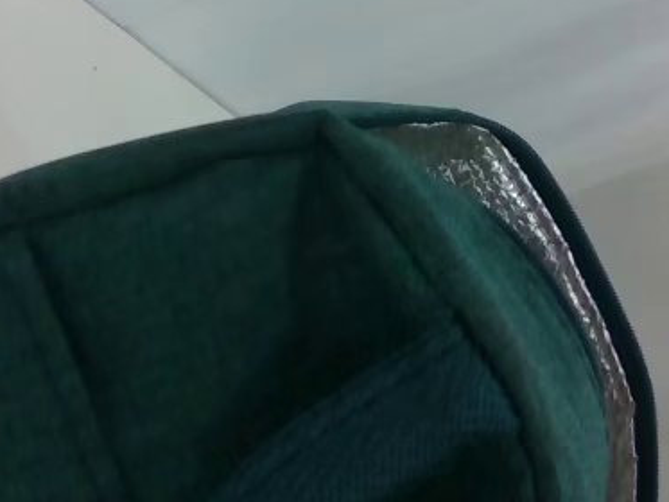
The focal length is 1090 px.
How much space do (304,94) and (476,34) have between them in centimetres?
14.0

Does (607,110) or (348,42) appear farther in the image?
(607,110)

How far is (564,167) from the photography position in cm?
138.9

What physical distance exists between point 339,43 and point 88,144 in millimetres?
285

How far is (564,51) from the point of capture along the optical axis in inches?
37.40

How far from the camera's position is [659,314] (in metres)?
1.60

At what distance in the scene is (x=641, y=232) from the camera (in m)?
1.59

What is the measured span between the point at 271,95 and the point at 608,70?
0.37 meters

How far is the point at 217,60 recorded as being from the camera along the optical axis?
744 millimetres

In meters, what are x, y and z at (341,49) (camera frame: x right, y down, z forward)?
(0.005, -0.148, 0.794)

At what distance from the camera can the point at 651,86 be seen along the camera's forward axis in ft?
3.77

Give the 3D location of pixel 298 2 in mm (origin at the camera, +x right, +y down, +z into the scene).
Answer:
(-23, -160, 696)

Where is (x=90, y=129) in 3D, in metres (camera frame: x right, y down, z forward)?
(-0.126, -0.063, 0.555)

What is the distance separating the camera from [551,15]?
86.0cm

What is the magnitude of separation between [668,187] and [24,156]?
4.175 ft

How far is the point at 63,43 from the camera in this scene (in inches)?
22.04

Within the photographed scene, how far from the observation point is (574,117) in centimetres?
116.9

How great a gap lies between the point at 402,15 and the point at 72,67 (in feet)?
0.94

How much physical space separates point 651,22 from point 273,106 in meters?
0.34
